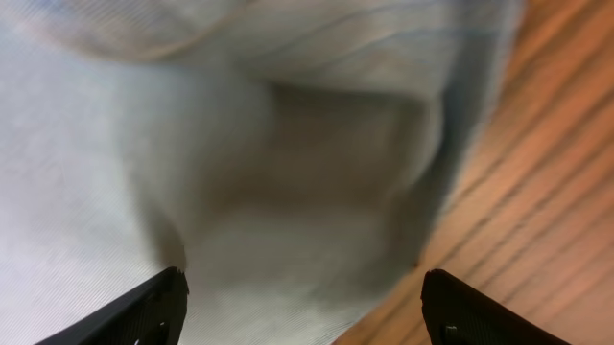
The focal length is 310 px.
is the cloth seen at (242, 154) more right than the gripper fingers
No.
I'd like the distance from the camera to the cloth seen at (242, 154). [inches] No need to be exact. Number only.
4
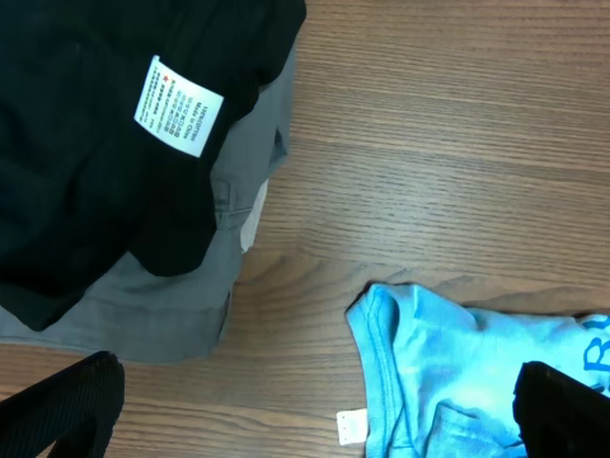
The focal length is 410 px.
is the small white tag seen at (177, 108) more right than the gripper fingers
No.
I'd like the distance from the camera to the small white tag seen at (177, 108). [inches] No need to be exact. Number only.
6
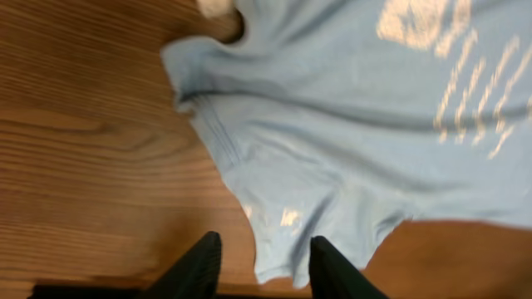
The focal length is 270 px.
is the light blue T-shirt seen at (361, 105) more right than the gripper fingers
Yes.
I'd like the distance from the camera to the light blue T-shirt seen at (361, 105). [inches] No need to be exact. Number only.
9
